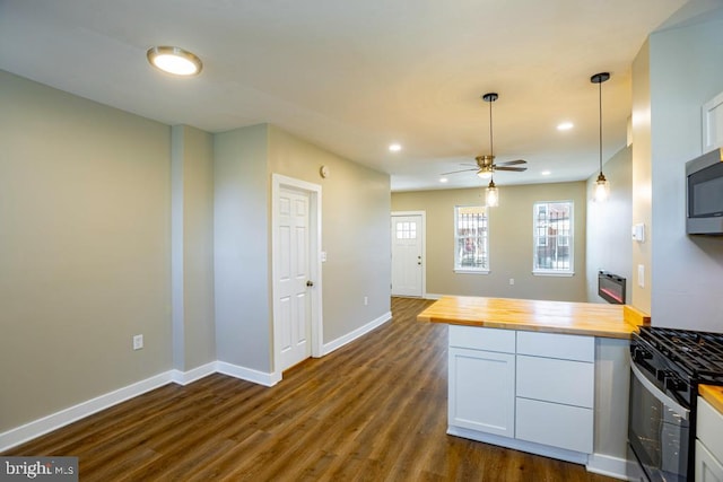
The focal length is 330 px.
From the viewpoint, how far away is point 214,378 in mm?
3453

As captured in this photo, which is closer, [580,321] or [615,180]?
[580,321]

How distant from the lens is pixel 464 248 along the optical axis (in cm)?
767

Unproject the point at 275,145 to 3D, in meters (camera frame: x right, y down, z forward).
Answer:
(-0.88, -0.98, 3.38)

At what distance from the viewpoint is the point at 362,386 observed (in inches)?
130

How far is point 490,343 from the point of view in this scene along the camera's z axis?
2240 mm

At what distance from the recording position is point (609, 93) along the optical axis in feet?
8.73

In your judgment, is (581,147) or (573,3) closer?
(573,3)

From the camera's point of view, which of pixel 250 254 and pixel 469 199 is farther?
pixel 469 199

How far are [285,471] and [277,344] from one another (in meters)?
1.41

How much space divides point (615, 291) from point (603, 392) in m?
3.18

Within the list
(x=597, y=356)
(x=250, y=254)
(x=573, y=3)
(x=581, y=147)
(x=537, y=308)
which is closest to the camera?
(x=573, y=3)

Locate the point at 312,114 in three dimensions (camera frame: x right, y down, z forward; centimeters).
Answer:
(-45, -117, 306)

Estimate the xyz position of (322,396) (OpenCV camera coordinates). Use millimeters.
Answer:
(-363, 1453, 3092)

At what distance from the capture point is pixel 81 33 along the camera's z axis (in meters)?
1.86

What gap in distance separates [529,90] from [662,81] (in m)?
0.87

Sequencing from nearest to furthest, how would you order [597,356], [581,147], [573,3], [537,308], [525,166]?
1. [573,3]
2. [597,356]
3. [537,308]
4. [581,147]
5. [525,166]

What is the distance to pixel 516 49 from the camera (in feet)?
6.64

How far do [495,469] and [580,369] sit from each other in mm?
818

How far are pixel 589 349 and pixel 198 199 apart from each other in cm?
358

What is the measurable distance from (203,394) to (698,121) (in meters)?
4.15

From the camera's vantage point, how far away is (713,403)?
1.23 m

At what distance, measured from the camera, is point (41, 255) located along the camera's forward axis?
8.09 ft
